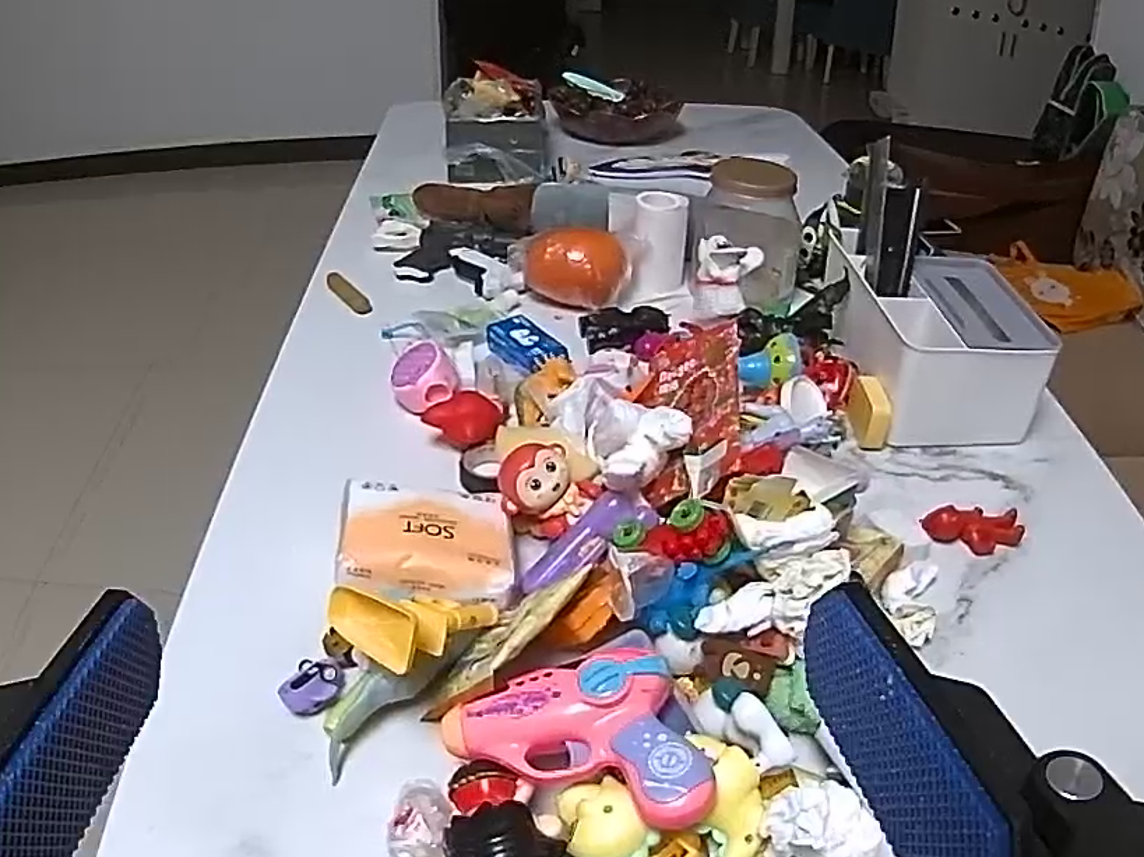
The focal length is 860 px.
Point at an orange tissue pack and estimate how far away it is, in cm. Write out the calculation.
Pixel: (407, 545)
Edge pixels: (340, 534), (514, 556)
Size in the image = √((514 − 340)² + (556 − 534)²) = 175 px
Actual size ≈ 11.4 cm
Depth = focal length × actual size ÷ size in the image = 860 × 11.4 ÷ 175 = 56.0 cm
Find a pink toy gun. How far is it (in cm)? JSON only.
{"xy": [585, 720], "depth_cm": 40.4}
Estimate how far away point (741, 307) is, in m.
0.83
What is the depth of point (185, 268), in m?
2.70
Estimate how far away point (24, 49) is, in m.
3.20
